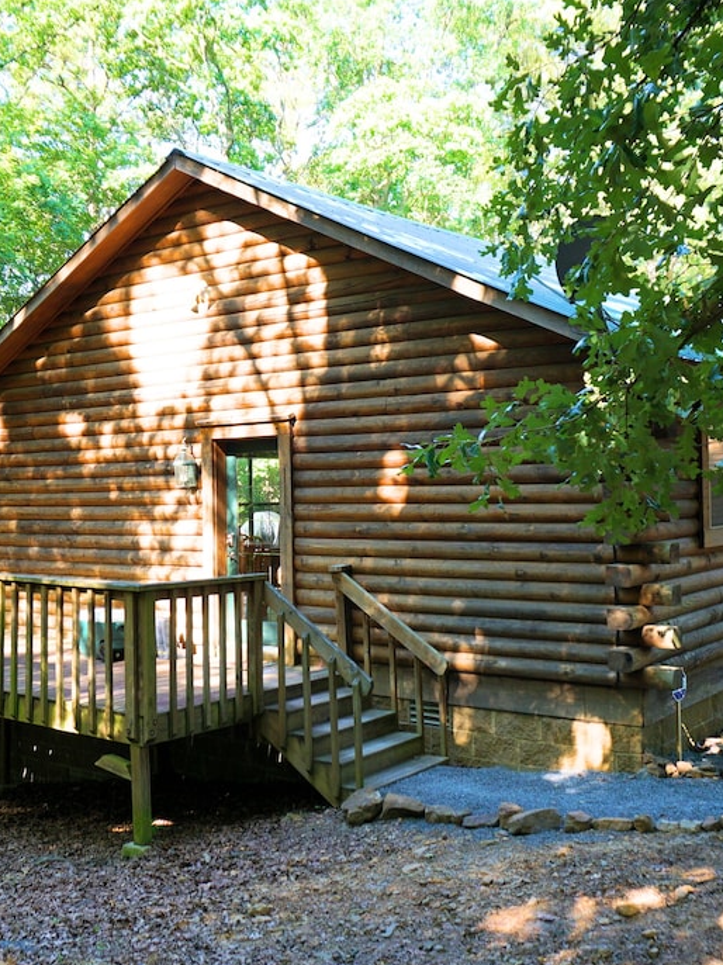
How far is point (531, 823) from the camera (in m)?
6.078
